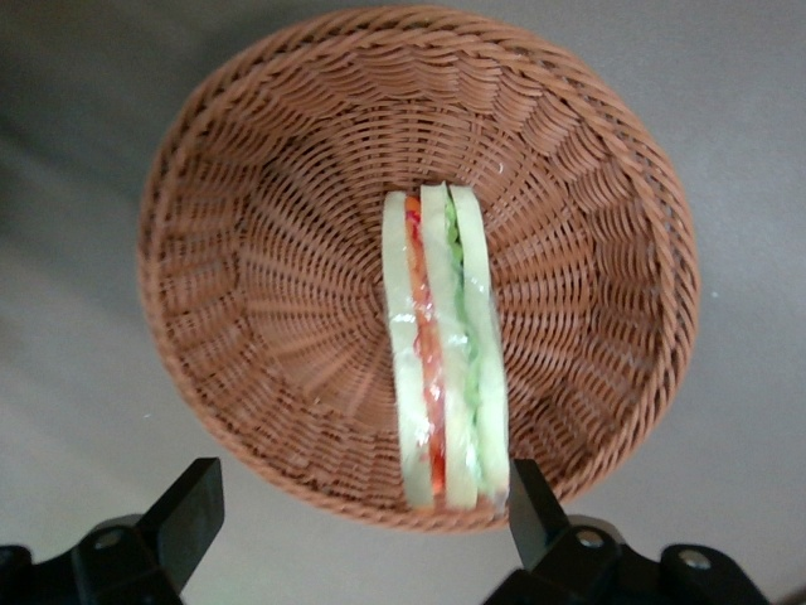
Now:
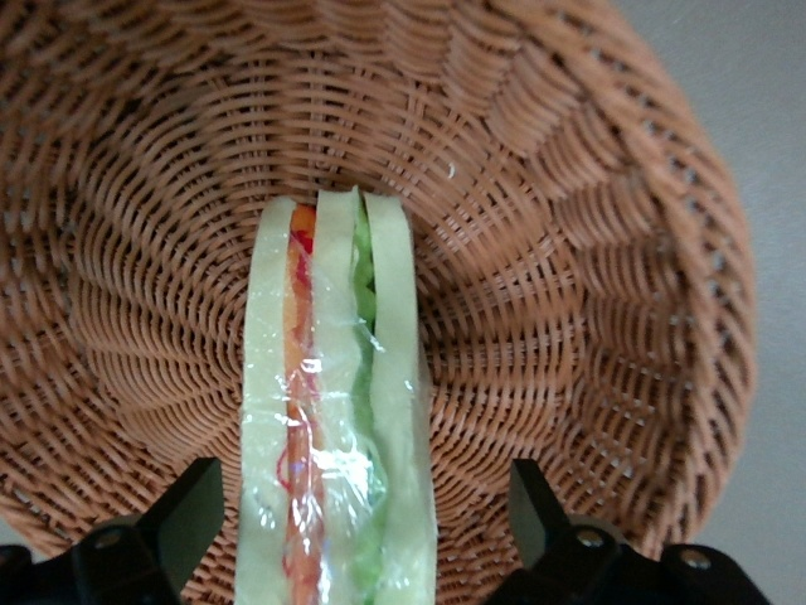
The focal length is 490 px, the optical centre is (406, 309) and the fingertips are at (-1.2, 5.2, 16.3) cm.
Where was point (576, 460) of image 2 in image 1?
[595, 362]
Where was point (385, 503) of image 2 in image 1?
[479, 360]
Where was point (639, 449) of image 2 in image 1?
[635, 342]
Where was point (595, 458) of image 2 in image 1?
[608, 357]
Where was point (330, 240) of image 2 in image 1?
[431, 215]
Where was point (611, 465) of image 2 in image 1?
[619, 359]
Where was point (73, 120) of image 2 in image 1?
[257, 153]
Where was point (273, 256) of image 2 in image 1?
[397, 226]
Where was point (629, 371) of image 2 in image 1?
[625, 290]
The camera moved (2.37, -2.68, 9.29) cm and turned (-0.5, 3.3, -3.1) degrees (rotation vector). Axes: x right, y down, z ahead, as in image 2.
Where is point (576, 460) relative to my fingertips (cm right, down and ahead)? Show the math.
In image 1: (595, 362)
Lens distortion: small
Without the rotation = (595, 362) rotated by (0.5, -3.3, 3.1) degrees = (560, 366)
Disparity in y = 366 - 460 = -94 px
Pixels from centre = 366 - 309 = 57 px
Depth = (focal length * move down - pixels from centre * move ahead) / disparity = (490 * (-2.68) - 57 * 9.29) / (-94) = (-1313.2 - 529.53) / (-94) = -1842.73 / (-94) = 19.6 cm
Right of the camera = (x - centre x) * depth / focal length = (576 - 406) * 19.6 / 490 = 6.8 cm
Down from the camera = (y - centre y) * depth / focal length = (460 - 309) * 19.6 / 490 = 6.0 cm
Offset = (right, down, depth) - fingertips = (6.8, 6.0, 19.6) - (-1.2, 5.2, 16.3) = (8.0, 0.8, 3.3) cm
Is that point where the fingertips would close? no
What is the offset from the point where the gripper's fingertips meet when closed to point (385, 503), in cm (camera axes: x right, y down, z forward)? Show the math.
In image 1: (479, 360)
Lens distortion: small
Without the rotation = (479, 360) rotated by (0.5, -3.3, 3.1) degrees = (448, 358)
Disparity in y = 358 - 503 = -145 px
Pixels from centre = 358 - 309 = 49 px
Depth = (focal length * move down - pixels from centre * move ahead) / disparity = (490 * (-2.68) - 49 * 9.29) / (-145) = (-1313.2 - 455.21) / (-145) = -1768.41 / (-145) = 12.2 cm
Right of the camera = (x - centre x) * depth / focal length = (385 - 406) * 12.2 / 490 = -0.5 cm
Down from the camera = (y - centre y) * depth / focal length = (503 - 309) * 12.2 / 490 = 4.8 cm
Offset = (right, down, depth) - fingertips = (-0.5, 4.8, 12.2) - (-1.2, 5.2, 16.3) = (0.7, -0.4, -4.1) cm
Is that point where the fingertips would close? maybe
